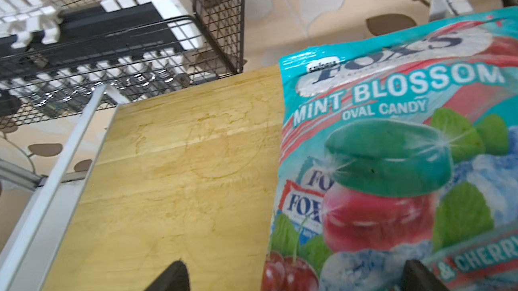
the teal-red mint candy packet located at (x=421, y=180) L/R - right
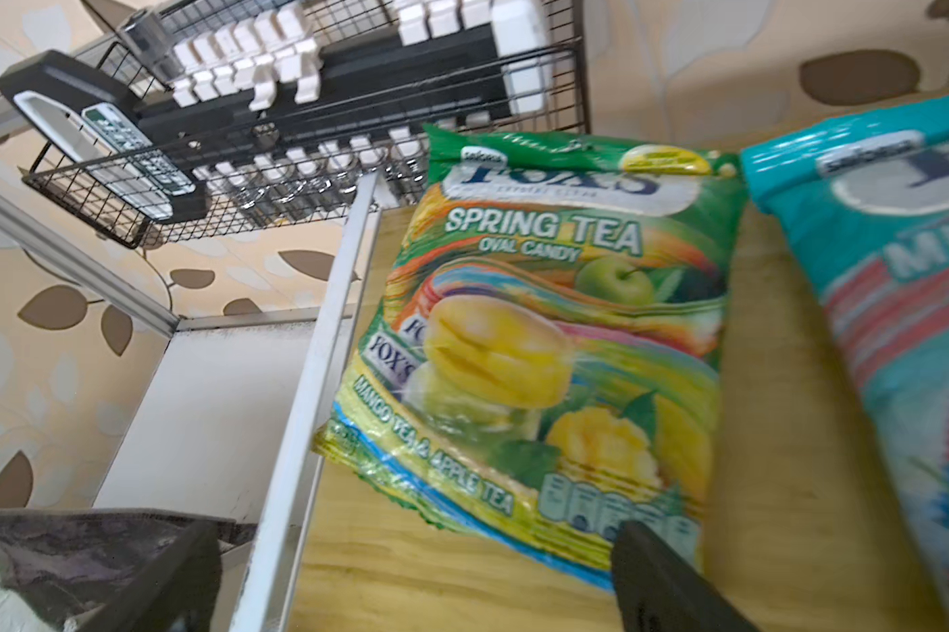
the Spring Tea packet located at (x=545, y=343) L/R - right
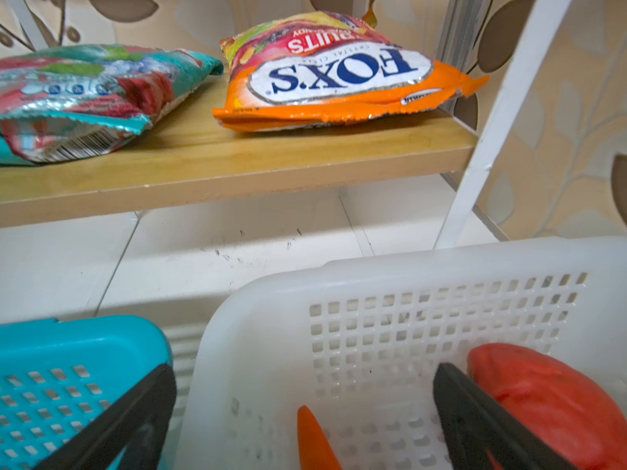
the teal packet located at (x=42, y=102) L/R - left
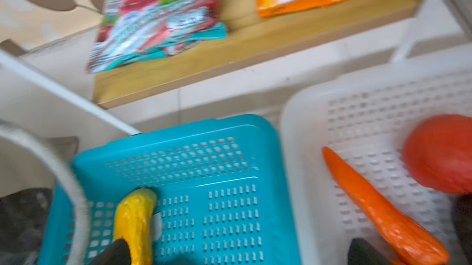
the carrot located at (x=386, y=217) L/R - right
